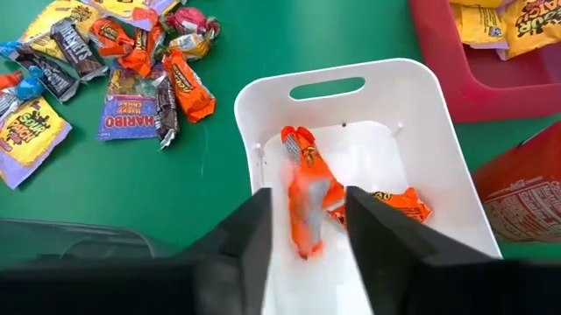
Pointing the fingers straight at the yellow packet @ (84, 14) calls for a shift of 244 millimetres left and 98 millimetres up.
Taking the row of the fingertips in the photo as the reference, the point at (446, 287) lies below it.
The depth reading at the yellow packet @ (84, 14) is 338 millimetres.
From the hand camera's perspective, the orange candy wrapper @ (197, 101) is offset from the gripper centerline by 11 millimetres up.
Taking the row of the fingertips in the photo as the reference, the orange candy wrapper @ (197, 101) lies above it.
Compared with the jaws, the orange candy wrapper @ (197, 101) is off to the left.
